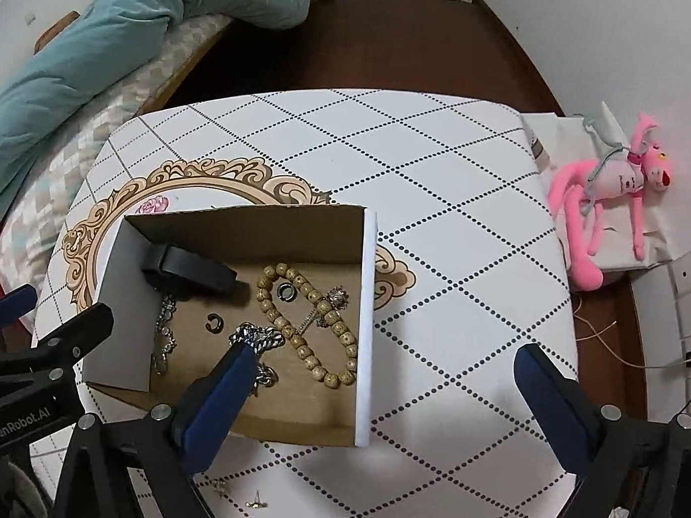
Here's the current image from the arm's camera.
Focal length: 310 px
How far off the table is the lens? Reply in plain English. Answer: It's 205 mm up.
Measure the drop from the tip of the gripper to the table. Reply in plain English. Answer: The tips are 72 mm up.
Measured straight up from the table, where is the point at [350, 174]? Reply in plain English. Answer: Its height is 0 mm.
